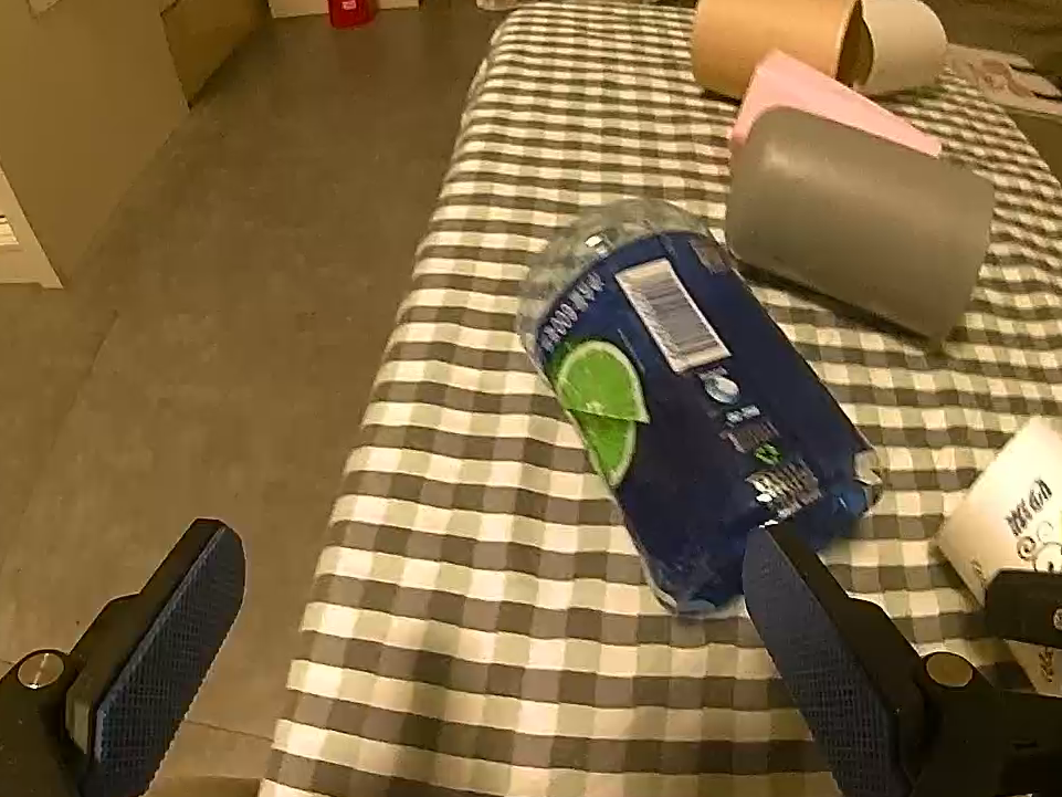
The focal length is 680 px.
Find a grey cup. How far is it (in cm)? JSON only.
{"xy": [861, 218], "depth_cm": 21.9}
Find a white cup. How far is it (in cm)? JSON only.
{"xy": [905, 41], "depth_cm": 34.7}
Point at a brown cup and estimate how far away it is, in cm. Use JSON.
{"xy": [773, 35], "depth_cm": 31.4}
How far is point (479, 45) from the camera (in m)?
1.60
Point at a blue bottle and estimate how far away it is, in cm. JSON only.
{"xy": [684, 395], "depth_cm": 15.6}
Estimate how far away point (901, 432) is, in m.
0.22
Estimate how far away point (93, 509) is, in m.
0.77
